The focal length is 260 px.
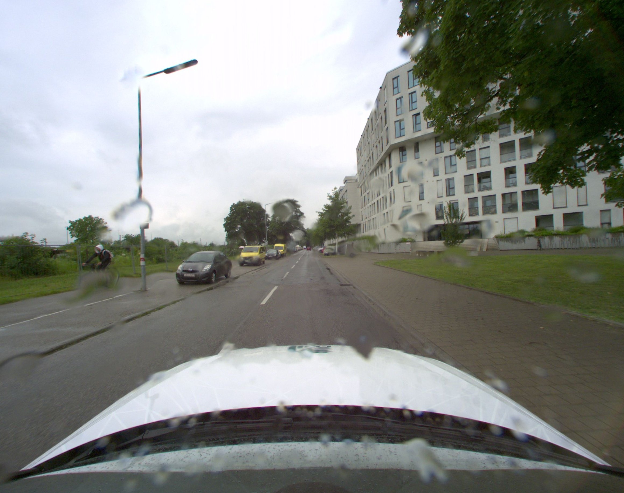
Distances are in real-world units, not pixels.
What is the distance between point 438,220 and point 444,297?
32024 mm

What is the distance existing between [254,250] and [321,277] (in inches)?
671

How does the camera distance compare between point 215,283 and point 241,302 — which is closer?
point 241,302

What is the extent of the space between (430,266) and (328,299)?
9524 mm

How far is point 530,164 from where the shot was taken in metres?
6.02

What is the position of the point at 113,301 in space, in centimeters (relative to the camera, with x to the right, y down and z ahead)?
(-607, 166, 786)

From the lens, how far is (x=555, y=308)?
503 cm

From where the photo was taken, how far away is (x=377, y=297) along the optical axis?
23.9ft

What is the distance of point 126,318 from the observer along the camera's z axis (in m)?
5.97

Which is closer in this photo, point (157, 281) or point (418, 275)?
point (418, 275)

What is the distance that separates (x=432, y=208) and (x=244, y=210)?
50.4 m

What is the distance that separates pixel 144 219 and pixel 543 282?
13629 millimetres

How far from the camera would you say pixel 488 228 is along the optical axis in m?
33.2

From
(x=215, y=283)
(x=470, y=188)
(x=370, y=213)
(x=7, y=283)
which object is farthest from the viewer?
(x=370, y=213)

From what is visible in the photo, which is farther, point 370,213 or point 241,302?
point 370,213

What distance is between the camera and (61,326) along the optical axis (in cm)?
544

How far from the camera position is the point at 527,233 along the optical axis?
2723 centimetres

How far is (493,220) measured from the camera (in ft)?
103

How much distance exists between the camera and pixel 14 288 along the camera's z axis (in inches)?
454

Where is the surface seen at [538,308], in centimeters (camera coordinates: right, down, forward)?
(440, 119, 518)

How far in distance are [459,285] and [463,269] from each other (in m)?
4.31

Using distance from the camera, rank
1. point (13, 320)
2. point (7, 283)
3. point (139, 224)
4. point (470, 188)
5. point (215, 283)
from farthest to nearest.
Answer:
point (470, 188) → point (7, 283) → point (215, 283) → point (139, 224) → point (13, 320)

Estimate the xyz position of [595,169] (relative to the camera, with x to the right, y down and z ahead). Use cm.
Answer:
(556, -150, 526)
